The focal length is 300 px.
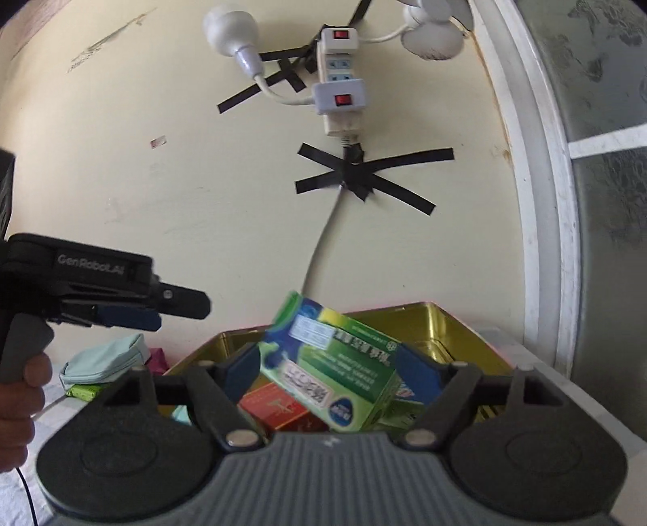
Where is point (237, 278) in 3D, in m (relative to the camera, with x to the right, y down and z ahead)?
(-0.144, 0.001, 0.450)

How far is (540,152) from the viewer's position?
1.126 feet

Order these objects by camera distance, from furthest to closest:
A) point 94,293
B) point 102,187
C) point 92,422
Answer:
point 102,187, point 94,293, point 92,422

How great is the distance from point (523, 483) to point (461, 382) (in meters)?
0.04

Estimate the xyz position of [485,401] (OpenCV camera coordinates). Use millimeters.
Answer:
(48, 39, 81)

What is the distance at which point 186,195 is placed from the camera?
430 millimetres

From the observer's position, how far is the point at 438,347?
0.38 metres

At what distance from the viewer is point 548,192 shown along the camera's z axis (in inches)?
13.97

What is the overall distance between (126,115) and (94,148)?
0.330 feet

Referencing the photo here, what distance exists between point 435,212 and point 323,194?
0.543 ft

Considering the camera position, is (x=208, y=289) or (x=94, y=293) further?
(x=208, y=289)

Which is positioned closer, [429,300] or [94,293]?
[94,293]

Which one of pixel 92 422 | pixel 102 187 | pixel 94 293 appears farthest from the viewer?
pixel 102 187

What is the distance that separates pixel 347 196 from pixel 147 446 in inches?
16.04

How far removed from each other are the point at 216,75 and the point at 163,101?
0.11 m

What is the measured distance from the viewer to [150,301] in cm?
13.6

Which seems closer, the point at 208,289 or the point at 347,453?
the point at 347,453

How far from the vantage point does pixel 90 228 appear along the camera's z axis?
448 mm

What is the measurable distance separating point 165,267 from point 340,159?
1.090ft

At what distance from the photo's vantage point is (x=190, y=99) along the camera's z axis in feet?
1.31

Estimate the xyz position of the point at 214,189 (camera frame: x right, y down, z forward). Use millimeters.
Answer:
(-179, -136, 426)

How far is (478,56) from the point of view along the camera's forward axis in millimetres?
362

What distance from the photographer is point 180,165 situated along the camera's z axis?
42.1cm
